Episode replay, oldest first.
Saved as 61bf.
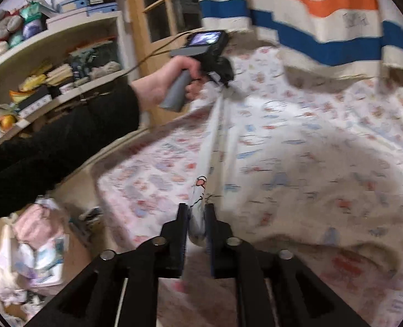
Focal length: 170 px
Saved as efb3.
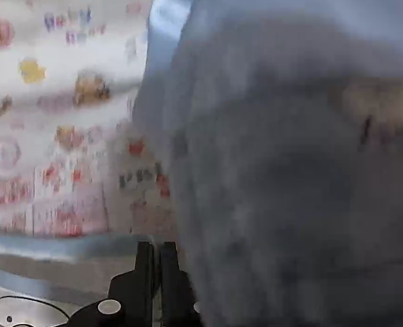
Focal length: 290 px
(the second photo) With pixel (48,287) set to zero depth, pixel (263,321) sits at -6.3 centimeters.
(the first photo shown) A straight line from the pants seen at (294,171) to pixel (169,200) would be 15.6 centimeters long.
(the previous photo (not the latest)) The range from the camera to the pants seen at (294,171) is 18.7 centimeters.
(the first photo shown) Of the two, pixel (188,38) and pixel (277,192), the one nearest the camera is pixel (277,192).
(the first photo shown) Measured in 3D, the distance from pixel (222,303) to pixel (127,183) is 20.1 centimeters.
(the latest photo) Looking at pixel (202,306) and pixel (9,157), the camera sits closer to pixel (202,306).
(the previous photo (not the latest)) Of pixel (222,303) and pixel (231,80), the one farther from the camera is pixel (231,80).
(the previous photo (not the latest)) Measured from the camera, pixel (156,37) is 87.9 centimeters away.
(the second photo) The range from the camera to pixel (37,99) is 16.5 centimeters.
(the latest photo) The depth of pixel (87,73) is 16.8 centimeters.
